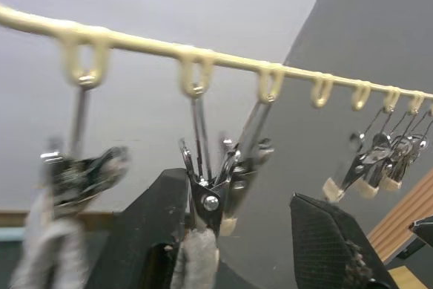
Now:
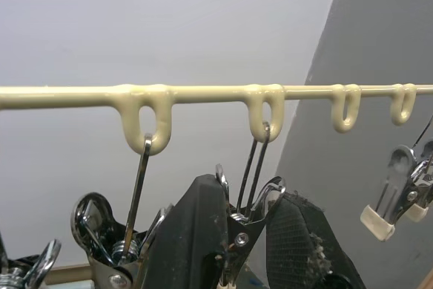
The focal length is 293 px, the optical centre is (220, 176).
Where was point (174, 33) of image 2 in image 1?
out of view
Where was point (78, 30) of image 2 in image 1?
out of view
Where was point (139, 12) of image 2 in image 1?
out of view
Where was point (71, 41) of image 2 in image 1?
out of view
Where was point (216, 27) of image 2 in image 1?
out of view
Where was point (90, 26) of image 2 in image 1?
out of view
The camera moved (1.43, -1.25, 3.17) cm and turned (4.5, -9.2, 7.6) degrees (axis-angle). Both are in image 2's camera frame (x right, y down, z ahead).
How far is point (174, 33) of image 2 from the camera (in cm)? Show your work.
In image 1: out of view, so can't triangulate
Depth ≈ 71.8 cm
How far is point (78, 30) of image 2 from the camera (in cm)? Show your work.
In image 1: out of view, so can't triangulate
Depth ≈ 63.9 cm
